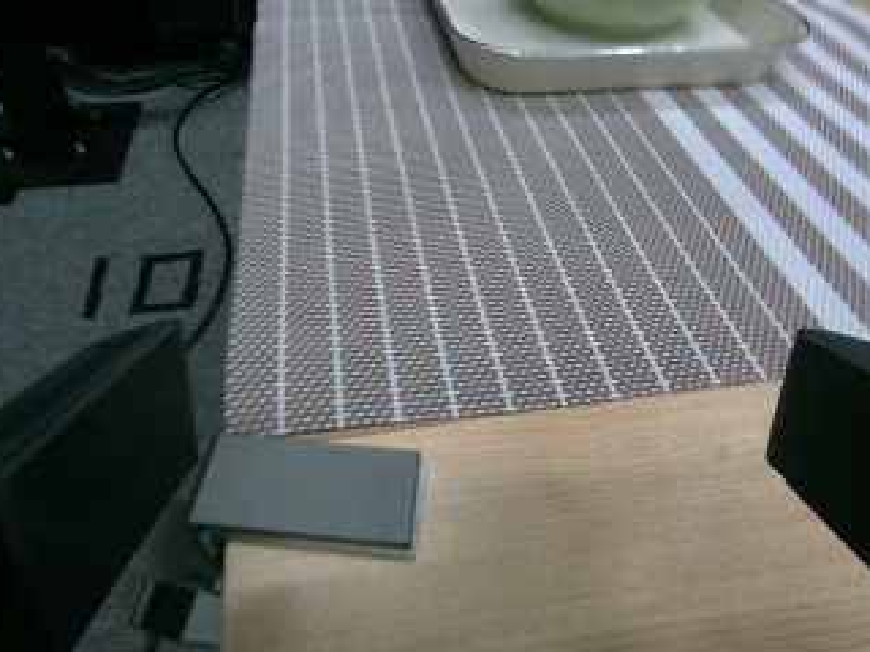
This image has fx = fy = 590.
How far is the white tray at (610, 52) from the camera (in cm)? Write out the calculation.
True span ~ 13.4 cm
Edges: (452, 46), (795, 46)
Apparent span = 795 - 452 = 343 px
Depth = focal length * true span / apparent span = 590 * 13.4 / 343 = 23.0 cm
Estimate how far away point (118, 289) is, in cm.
101.6
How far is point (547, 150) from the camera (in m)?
0.21
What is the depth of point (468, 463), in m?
0.13
